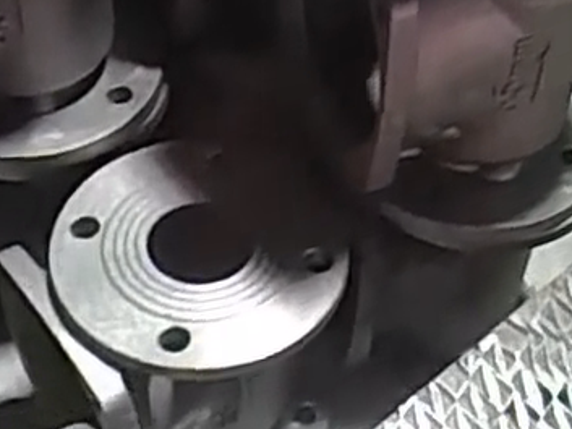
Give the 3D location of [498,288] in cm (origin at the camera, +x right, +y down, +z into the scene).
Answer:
(14.9, 5.2, 77.5)

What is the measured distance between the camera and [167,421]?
652 mm

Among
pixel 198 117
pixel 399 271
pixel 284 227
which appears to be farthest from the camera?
pixel 198 117

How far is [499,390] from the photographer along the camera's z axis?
611 millimetres

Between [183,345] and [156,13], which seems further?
[156,13]

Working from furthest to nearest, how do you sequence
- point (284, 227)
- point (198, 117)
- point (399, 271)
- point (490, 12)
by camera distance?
point (198, 117) → point (399, 271) → point (284, 227) → point (490, 12)

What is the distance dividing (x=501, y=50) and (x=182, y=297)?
225 millimetres

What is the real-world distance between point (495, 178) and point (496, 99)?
8.5 centimetres

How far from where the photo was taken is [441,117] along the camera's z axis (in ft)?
2.046

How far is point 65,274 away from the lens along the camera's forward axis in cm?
63.2

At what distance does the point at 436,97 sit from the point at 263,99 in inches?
8.86

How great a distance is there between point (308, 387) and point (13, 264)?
0.235 metres

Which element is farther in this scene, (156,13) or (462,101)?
(156,13)

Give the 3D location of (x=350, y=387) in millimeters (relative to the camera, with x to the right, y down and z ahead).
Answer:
(49, 130, 826)

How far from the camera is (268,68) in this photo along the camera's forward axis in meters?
0.782

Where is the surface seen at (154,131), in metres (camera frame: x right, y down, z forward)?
(-0.087, -0.055, 0.736)

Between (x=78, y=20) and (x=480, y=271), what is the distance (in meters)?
0.318

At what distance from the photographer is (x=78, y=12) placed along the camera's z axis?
71.4 centimetres

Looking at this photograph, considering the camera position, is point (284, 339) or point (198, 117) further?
point (198, 117)

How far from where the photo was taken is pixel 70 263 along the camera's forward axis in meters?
0.644

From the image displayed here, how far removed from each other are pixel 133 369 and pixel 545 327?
0.777 feet

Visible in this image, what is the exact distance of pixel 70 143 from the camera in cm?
70.2

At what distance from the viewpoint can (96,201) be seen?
0.683m
